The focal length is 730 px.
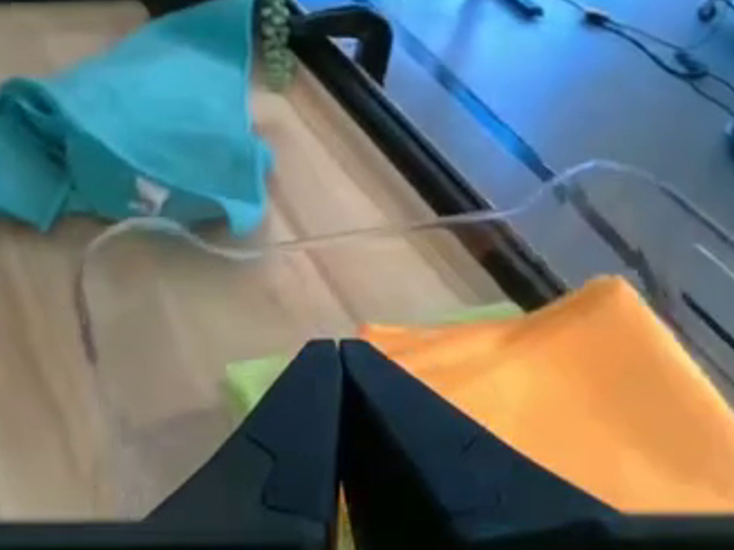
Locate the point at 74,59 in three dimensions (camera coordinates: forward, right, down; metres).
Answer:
(0.479, -0.204, -0.151)

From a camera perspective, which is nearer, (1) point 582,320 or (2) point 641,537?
(2) point 641,537

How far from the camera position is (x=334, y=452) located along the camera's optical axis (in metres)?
0.071

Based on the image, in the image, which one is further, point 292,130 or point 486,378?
point 292,130

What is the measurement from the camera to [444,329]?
0.321 m

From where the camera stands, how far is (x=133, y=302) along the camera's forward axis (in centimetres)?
34.0

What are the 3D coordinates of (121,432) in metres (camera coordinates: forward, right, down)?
(0.290, -0.101, 0.065)

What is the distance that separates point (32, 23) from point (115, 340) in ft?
1.010

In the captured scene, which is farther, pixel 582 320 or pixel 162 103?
pixel 162 103

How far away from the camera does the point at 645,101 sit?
2.736 metres

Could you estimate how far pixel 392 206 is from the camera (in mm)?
449

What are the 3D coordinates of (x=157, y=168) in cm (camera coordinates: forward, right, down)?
(38.0, -11.4, -5.8)

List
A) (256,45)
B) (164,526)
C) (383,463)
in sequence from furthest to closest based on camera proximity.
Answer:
(256,45), (383,463), (164,526)

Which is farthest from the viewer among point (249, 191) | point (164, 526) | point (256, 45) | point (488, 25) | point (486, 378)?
point (488, 25)

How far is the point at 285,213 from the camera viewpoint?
16.40 inches

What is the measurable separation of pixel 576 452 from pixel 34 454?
211 mm

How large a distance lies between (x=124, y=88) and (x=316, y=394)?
38.9 cm

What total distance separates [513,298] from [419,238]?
0.207ft

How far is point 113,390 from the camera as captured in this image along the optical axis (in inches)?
11.90

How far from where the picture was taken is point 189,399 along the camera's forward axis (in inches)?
12.23

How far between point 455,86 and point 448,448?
254.0 centimetres

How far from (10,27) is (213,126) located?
19.5cm

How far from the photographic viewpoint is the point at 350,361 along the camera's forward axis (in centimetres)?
9.7
